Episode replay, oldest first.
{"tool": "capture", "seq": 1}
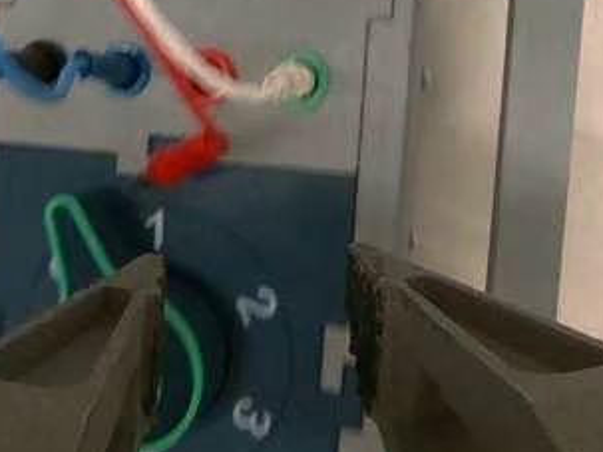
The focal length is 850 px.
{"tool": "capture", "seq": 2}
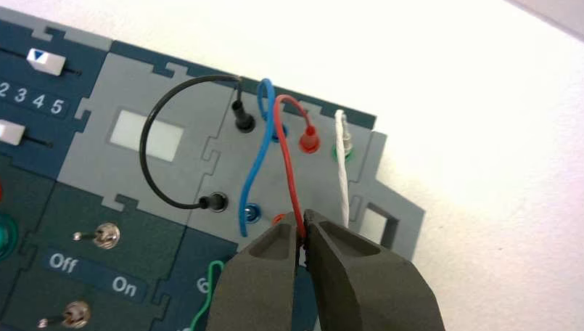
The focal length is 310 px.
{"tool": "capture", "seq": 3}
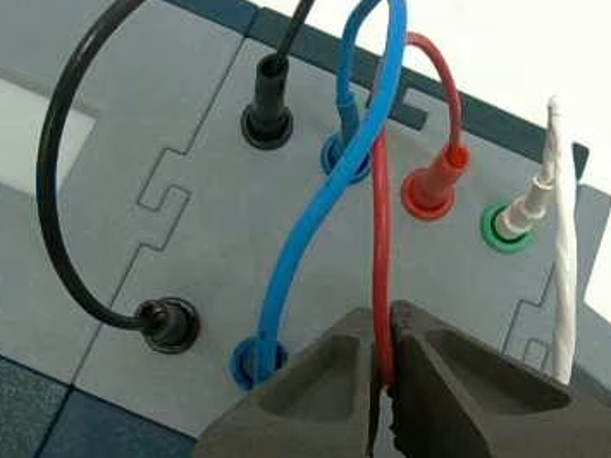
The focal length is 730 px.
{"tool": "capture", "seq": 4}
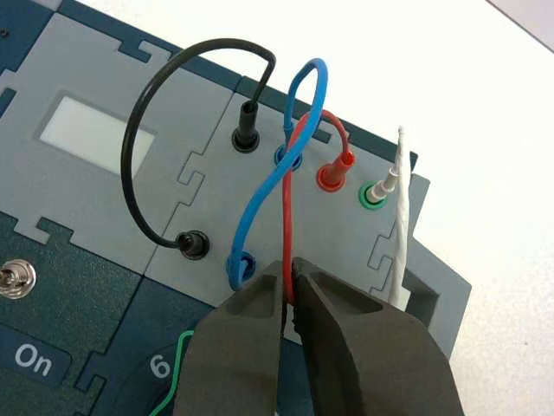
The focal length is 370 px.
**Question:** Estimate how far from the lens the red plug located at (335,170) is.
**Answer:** The picture puts the red plug located at (335,170) at a depth of 16.5cm.

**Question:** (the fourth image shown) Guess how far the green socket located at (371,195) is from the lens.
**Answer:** The z-distance from the camera to the green socket located at (371,195) is 17.6cm.

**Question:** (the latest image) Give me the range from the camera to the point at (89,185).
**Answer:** The camera sees the point at (89,185) at a depth of 17.0cm.

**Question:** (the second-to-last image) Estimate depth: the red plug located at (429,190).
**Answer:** The camera is separated from the red plug located at (429,190) by 17.9cm.

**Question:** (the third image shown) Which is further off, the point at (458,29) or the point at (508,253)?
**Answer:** Looking at the point at (458,29) and the point at (508,253), the one further back is the point at (458,29).

